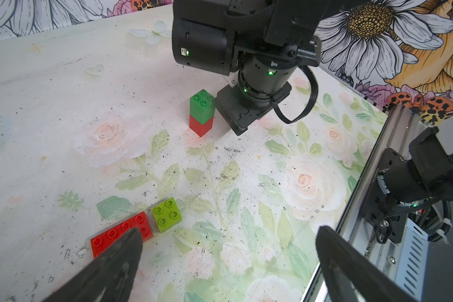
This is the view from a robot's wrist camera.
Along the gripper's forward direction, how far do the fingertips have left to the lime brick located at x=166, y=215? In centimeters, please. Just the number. 10.9
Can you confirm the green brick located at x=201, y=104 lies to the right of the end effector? no
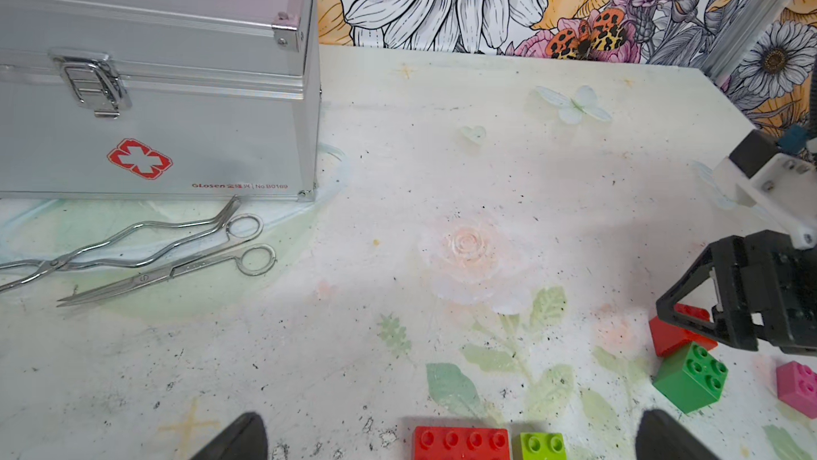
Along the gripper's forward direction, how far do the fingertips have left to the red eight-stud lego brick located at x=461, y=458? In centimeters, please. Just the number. 9.1
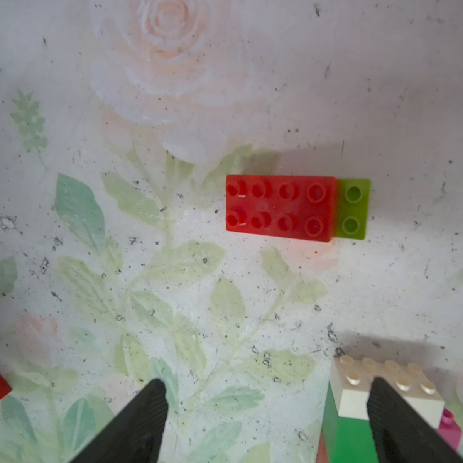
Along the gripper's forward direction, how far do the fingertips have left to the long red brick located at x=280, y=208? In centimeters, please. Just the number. 7.3
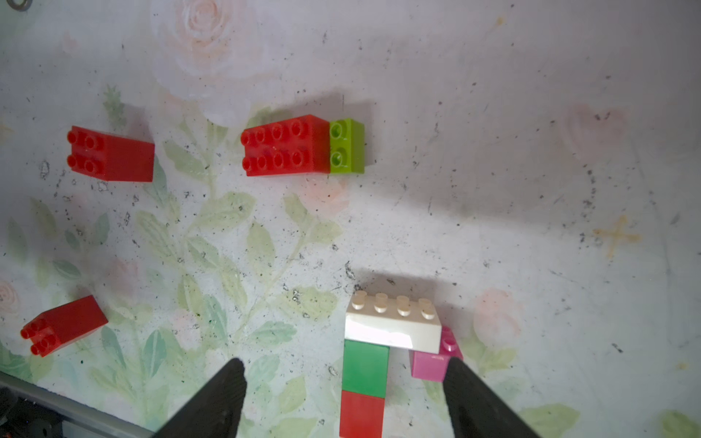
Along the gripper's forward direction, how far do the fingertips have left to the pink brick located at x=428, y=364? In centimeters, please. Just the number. 4.7
